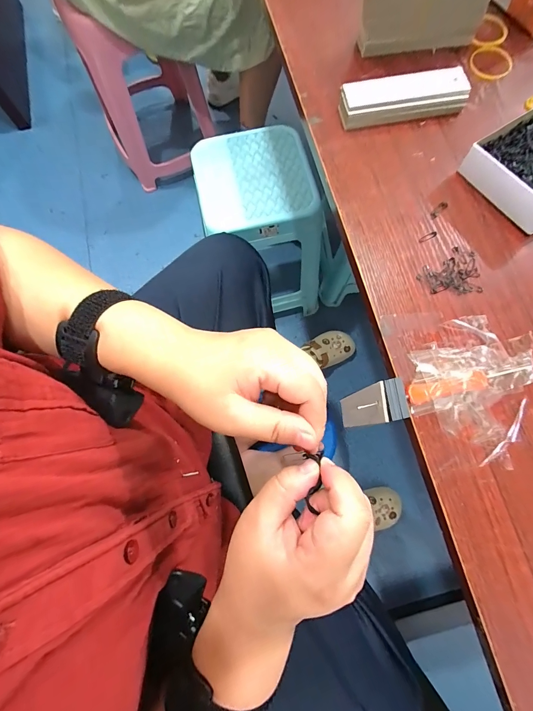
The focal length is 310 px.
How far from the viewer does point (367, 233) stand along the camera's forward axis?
302 millimetres

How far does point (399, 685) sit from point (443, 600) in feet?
2.279

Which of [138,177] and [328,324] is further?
[138,177]

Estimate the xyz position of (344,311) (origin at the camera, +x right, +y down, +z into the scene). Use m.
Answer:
(0.262, -0.147, 1.045)

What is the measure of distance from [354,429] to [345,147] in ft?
2.629

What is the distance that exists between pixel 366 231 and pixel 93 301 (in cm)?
24.8

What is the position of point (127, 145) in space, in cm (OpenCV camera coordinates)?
(-49.1, -74.0, 110.3)

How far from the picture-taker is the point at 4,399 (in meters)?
0.160

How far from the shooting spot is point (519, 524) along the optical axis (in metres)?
0.232

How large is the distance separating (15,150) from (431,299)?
1809mm

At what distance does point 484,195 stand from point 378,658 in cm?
48.1

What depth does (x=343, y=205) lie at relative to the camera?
0.308 meters

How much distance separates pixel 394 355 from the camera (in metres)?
0.263

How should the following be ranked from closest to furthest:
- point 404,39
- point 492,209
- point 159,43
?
point 492,209
point 404,39
point 159,43

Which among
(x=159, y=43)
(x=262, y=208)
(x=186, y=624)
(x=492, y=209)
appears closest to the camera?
(x=186, y=624)

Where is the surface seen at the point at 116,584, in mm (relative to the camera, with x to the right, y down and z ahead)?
(-82, 125, 171)

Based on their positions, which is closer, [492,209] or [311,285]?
[492,209]

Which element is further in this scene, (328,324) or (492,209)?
(328,324)

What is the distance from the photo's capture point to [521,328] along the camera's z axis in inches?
10.64

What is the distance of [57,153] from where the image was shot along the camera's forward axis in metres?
1.344

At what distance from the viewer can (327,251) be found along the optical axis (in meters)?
0.967

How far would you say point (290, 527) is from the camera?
18.6cm

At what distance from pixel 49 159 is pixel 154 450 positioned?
65.04 inches
